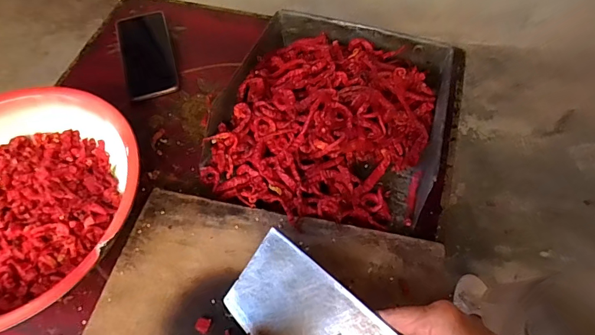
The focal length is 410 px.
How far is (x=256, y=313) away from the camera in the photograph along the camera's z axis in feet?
1.299

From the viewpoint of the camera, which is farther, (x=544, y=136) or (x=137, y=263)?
(x=544, y=136)

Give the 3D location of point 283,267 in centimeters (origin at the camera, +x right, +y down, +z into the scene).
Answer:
(-1.3, 9.6, 39.1)

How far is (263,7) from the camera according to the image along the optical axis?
1.139 metres

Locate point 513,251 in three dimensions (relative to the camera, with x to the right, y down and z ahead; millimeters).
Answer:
(472, 183, 868)

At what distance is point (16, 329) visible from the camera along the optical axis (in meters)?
0.445

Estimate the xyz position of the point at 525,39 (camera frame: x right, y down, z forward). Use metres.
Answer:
(0.707, -0.398, 1.221)

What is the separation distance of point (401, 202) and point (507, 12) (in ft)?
2.918

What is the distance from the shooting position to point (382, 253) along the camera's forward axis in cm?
43.4

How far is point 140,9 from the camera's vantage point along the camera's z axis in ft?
2.350

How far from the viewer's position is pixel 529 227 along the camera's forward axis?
2.924 feet

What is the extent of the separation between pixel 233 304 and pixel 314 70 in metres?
0.306

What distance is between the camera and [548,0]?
113.6 cm

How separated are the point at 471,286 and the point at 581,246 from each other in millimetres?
298

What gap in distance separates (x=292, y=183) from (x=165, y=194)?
0.491ft

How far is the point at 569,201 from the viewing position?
914 millimetres

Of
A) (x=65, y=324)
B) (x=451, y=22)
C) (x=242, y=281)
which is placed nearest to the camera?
(x=242, y=281)

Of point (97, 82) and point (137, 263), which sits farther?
point (97, 82)

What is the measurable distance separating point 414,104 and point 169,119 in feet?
1.121

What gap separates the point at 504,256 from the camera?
86.4cm

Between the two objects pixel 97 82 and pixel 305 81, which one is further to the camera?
pixel 97 82

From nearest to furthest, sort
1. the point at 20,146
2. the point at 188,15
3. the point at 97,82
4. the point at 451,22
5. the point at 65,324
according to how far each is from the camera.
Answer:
the point at 65,324 → the point at 20,146 → the point at 97,82 → the point at 188,15 → the point at 451,22

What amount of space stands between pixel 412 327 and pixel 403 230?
158 millimetres
